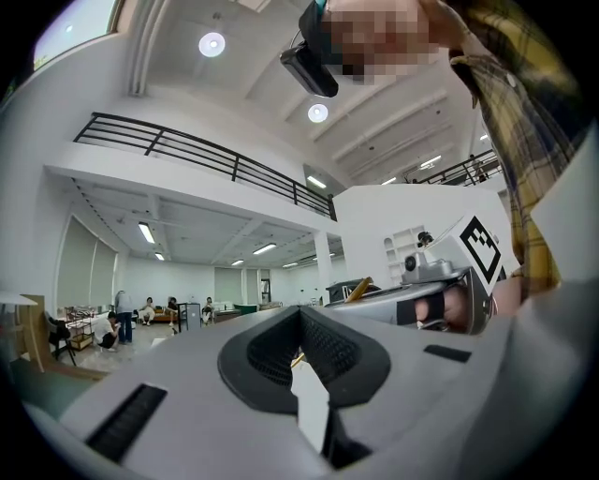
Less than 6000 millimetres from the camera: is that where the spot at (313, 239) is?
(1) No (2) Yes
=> (2) Yes
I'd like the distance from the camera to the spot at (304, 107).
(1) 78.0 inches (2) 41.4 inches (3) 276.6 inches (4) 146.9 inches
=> (4) 146.9 inches
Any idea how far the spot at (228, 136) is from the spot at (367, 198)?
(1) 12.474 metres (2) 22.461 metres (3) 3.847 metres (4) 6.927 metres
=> (3) 3.847 metres
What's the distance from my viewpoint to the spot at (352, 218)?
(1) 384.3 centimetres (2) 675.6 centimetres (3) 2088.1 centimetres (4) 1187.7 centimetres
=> (1) 384.3 centimetres
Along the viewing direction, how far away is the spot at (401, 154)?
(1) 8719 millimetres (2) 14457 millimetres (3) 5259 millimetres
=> (3) 5259 millimetres
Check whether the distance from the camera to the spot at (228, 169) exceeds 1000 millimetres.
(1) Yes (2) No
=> (1) Yes
